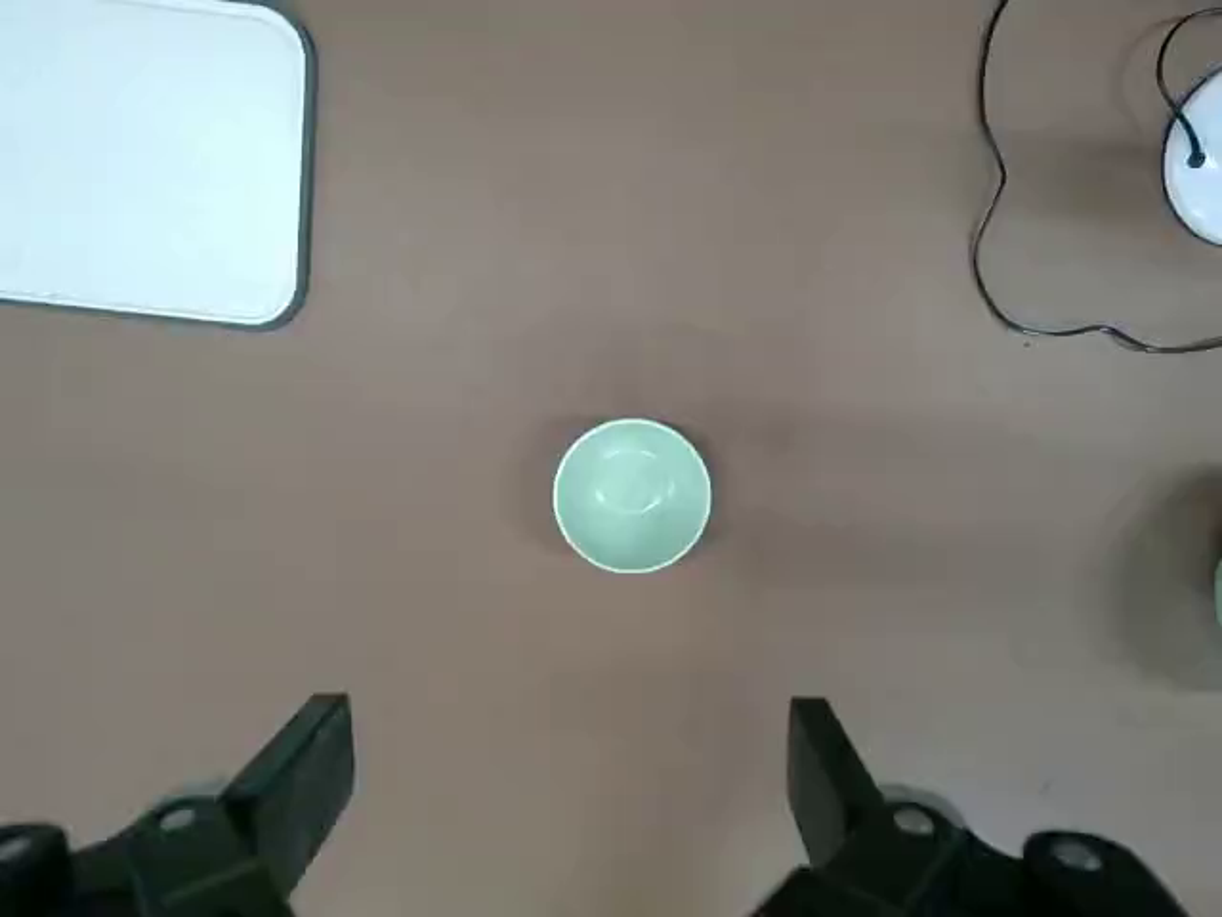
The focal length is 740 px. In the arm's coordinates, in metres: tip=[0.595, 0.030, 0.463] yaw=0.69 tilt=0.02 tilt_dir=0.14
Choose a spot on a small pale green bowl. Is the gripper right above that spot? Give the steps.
Small pale green bowl: at (634, 488)
Spot straight below the gripper: (606, 458)
Gap right in the image ≈ 0.023 m
Gap up in the image ≈ -0.025 m
Image right, in the arm's axes = (cos(yaw), sin(yaw)) = (cos(0.69), sin(0.69)) = (0.771, 0.637)
Image up, in the arm's axes = (-sin(yaw), cos(yaw)) = (-0.637, 0.771)
Move = gap right · image right + gap up · image up = 0.023 · (0.771, 0.637) + (-0.025) · (-0.637, 0.771) = (0.034, -0.005) m
Goal = tip + move = (0.595, 0.030) + (0.034, -0.005) = (0.629, 0.025) m
Length of the move = √(0.034² + (-0.005)²) = 0.034 m
Lined up (within 0.02 m)? 0.034 ≥ 0.02, so no
